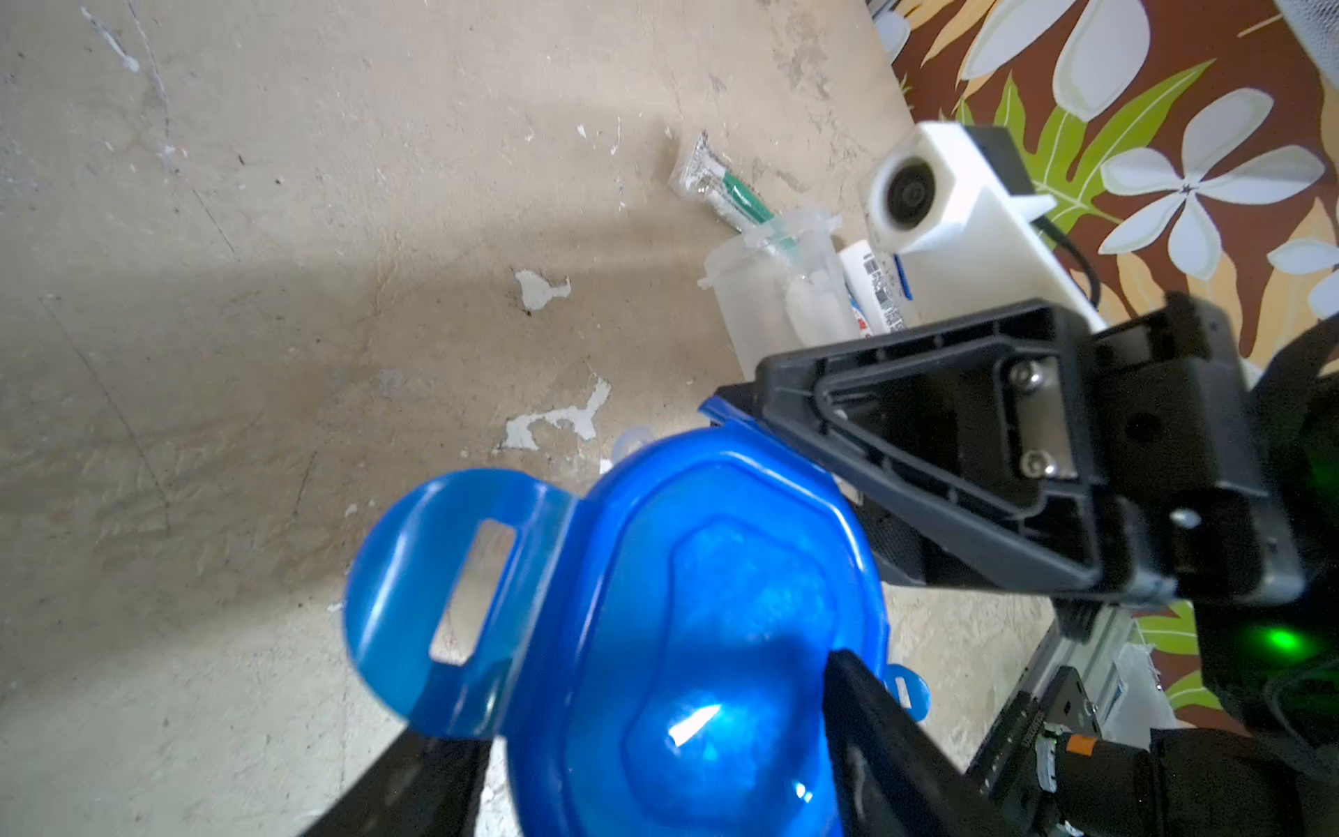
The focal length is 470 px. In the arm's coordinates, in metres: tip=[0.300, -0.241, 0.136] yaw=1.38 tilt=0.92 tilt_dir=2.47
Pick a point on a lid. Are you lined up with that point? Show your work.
Lid: at (695, 615)
Spot straight below the gripper: (666, 679)
Error right in the image ≈ -0.003 m
Error up in the image ≈ 0.013 m
Image right, in the arm's axes = (cos(yaw), sin(yaw)) = (cos(1.38), sin(1.38)) = (0.190, 0.982)
Image up, in the arm's axes = (-sin(yaw), cos(yaw)) = (-0.982, 0.190)
Move = error right * image right + error up * image up = -0.003 * (0.190, 0.982) + 0.013 * (-0.982, 0.190) = (-0.013, 0.000) m
Target = tip + move = (0.300, -0.241) + (-0.013, 0.000) = (0.287, -0.241) m
Length of the move = sqrt((-0.013)^2 + 0.000^2) = 0.013 m
Lined up (within 0.02 m)? 0.013 < 0.02, so yes
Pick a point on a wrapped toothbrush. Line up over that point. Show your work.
Wrapped toothbrush: at (723, 186)
Spot straight below the gripper: (666, 679)
Error right in the image ≈ 0.109 m
Error up in the image ≈ 0.249 m
Image right, in the arm's axes = (cos(yaw), sin(yaw)) = (cos(1.38), sin(1.38)) = (0.190, 0.982)
Image up, in the arm's axes = (-sin(yaw), cos(yaw)) = (-0.982, 0.190)
Move = error right * image right + error up * image up = 0.109 * (0.190, 0.982) + 0.249 * (-0.982, 0.190) = (-0.224, 0.154) m
Target = tip + move = (0.300, -0.241) + (-0.224, 0.154) = (0.076, -0.087) m
Length of the move = sqrt((-0.224)^2 + 0.154^2) = 0.272 m
Lined up before the move (within 0.02 m)? 0.272 >= 0.02, so no
